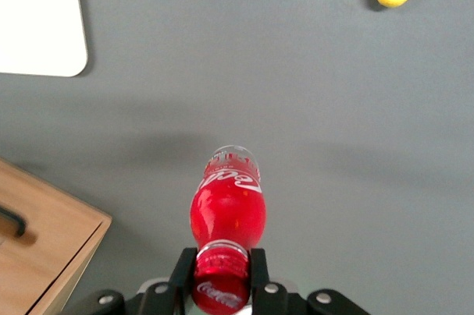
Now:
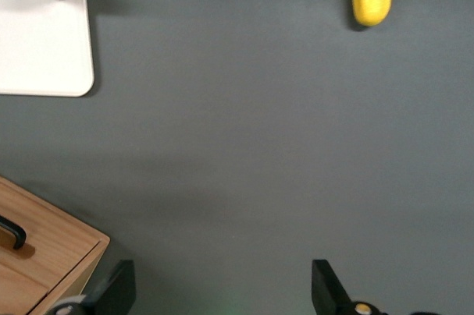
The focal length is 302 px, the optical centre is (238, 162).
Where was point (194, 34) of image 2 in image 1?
[197, 10]
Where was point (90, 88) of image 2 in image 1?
[84, 67]
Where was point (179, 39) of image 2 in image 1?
[179, 15]
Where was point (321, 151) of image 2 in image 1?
[327, 139]
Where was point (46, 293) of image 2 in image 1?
[51, 282]
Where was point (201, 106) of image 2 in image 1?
[203, 89]
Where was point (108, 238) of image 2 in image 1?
[110, 218]
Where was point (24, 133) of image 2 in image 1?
[16, 114]
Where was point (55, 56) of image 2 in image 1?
[44, 31]
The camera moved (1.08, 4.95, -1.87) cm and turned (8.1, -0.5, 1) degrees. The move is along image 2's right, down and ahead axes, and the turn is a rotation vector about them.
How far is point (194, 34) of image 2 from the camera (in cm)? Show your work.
In image 1: (197, 10)
Lens distortion: small
Without the rotation = (197, 10) rotated by (-8.1, 0.5, -1) degrees = (200, 61)
Disparity in y = 61 - 34 = 27 px
Pixels from centre = 61 - 162 = -101 px
Depth = (focal length · move down - pixels from centre · move ahead) / disparity = (302 · 4.95 - (-101) · (-1.87)) / 27 = (1494.9 - 188.87) / 27 = 1306.03 / 27 = 48.4 cm
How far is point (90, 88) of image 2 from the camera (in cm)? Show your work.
In image 1: (84, 67)
Lens distortion: small
Without the rotation = (84, 67) rotated by (-8.1, 0.5, -1) degrees = (91, 115)
Disparity in y = 115 - 88 = 27 px
Pixels from centre = 115 - 162 = -47 px
Depth = (focal length · move down - pixels from centre · move ahead) / disparity = (302 · 4.95 - (-47) · (-1.87)) / 27 = (1494.9 - 87.89) / 27 = 1407.01 / 27 = 52.1 cm
